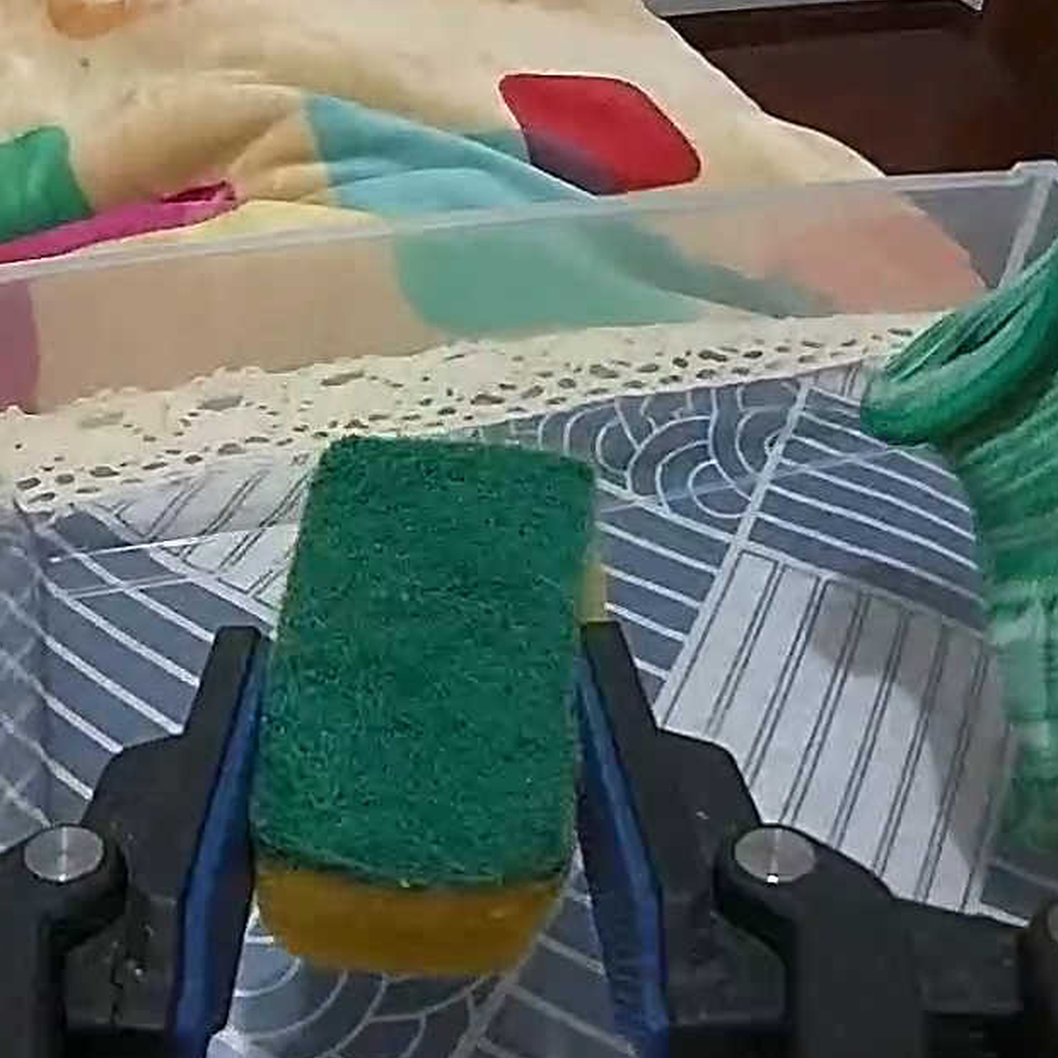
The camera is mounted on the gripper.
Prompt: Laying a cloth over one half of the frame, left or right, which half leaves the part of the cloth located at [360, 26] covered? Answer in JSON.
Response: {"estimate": "left"}

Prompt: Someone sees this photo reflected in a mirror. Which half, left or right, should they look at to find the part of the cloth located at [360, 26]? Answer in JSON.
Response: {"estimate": "right"}

